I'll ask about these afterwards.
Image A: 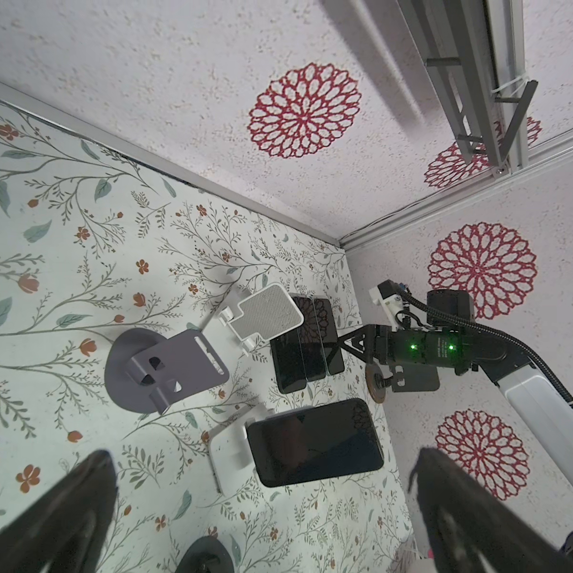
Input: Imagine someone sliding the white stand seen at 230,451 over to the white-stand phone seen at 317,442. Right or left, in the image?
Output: Right
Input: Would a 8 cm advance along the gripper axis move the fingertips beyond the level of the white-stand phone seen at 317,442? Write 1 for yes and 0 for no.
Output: 0
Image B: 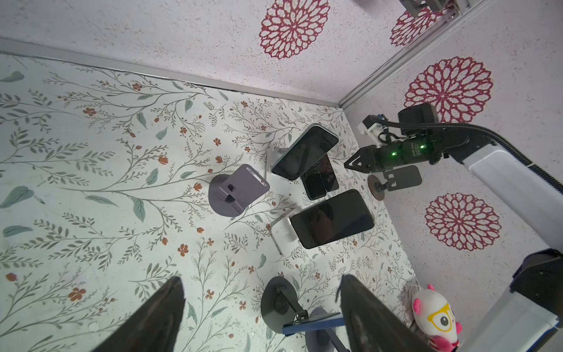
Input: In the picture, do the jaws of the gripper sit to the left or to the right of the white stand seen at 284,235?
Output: Left
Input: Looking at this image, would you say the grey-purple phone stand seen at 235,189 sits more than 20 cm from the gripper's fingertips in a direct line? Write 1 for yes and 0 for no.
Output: 1
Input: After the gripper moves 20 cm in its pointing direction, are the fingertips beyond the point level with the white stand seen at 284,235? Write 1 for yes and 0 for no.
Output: 0
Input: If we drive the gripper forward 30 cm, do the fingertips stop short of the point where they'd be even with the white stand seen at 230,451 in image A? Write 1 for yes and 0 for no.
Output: 0
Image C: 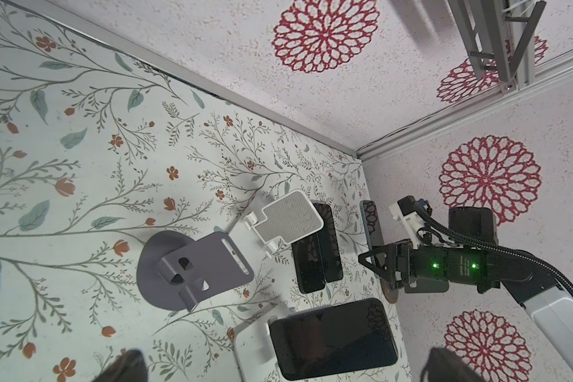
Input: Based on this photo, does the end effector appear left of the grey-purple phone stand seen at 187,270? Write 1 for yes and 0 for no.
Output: 0
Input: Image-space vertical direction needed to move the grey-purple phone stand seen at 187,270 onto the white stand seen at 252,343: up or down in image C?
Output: Down
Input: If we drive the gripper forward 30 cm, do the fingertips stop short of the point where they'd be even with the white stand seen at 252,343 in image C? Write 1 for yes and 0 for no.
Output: 0
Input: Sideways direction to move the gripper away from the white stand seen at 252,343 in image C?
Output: Right
